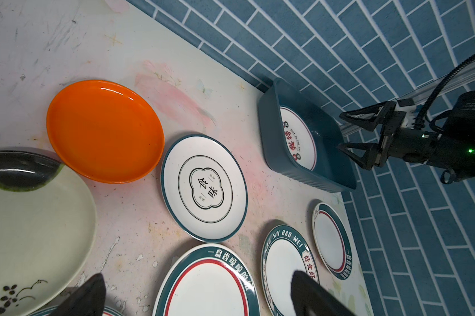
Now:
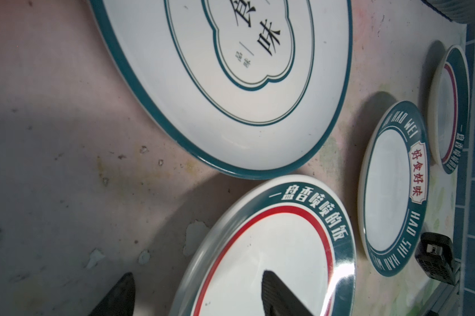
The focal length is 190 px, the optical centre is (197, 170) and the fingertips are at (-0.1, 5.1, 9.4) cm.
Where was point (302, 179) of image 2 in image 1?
[223, 247]
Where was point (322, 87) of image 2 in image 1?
[235, 212]
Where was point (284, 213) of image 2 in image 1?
[216, 264]
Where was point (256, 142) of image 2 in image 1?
[204, 228]
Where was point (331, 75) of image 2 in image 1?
[239, 208]
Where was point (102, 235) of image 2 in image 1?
[144, 249]
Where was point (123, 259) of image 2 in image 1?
[148, 261]
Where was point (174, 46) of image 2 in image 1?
[178, 192]
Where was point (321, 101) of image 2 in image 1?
[235, 217]
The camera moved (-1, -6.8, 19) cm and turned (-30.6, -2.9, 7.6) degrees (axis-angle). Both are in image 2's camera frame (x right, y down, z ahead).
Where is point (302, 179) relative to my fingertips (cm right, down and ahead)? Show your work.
In image 1: (223, 247)
Lens distortion: small
With the camera's turn undone = (223, 247) rotated by (30.6, 2.9, -7.6) degrees = (234, 137)
Shift in x = 234 − 302 = -68 px
Pixels from centre = 234 − 197 = 37 px
Depth = (focal length × move right − pixels from centre × move ahead) ÷ shift = (190 × (-1) − 37 × 19) ÷ (-68) = (-190 − 703) ÷ (-68) = -893 ÷ (-68) = 13.1 cm
Right of the camera = (x − centre x) × depth ÷ focal length = (302 − 197) × 13.1 ÷ 190 = 7.2 cm
Down from the camera = (y − centre y) × depth ÷ focal length = (179 − 170) × 13.1 ÷ 190 = 0.6 cm
Offset = (right, down, depth) − fingertips = (7.2, 0.6, 13.1) − (-0.1, 5.1, 9.4) = (7.3, -4.5, 3.7) cm
Between the fingers? no
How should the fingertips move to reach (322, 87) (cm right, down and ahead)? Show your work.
In image 1: (235, 212)
Lens distortion: small
With the camera's turn undone = (235, 212) rotated by (30.6, 2.9, -7.6) degrees = (245, 101)
Shift in x = 245 − 322 = -77 px
Pixels from centre = 245 − 197 = 48 px
Depth = (focal length × move right − pixels from centre × move ahead) ÷ shift = (190 × (-1) − 48 × 19) ÷ (-77) = (-190 − 912) ÷ (-77) = -1102 ÷ (-77) = 14.3 cm
Right of the camera ≈ 9.4 cm
Down from the camera ≈ -5.9 cm
Offset = (right, down, depth) − fingertips = (9.4, -5.9, 14.3) − (-0.1, 5.1, 9.4) = (9.5, -11.0, 4.9) cm
Between the fingers? no
